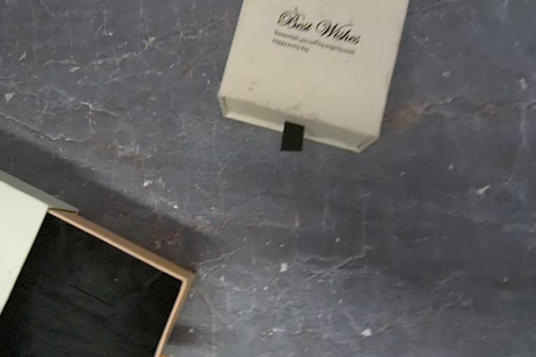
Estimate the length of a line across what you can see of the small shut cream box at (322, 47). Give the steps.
Physical span ~ 7.9 cm
Opposite edges: (235, 28), (394, 64)
Span in the image = sqrt((394 - 235)**2 + (64 - 28)**2) = 163 px
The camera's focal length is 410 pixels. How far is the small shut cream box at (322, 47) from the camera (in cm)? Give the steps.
Depth = focal length * physical span / span in the image = 410 * 7.9 / 163 = 19.9 cm
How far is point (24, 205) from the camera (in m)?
0.20
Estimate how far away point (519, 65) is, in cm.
23.2
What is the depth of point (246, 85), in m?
0.20
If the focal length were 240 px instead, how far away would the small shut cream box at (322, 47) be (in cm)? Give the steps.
Depth = focal length * physical span / span in the image = 240 * 7.9 / 163 = 11.6 cm
